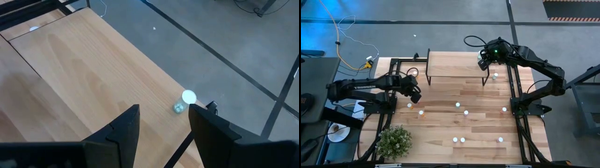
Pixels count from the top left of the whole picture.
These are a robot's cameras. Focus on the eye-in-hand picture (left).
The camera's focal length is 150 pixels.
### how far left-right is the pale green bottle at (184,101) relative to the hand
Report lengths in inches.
1.7 inches to the right to line up with the pale green bottle at (184,101).

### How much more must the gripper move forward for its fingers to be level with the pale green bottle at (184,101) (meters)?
0.135 meters in the pointing direction.

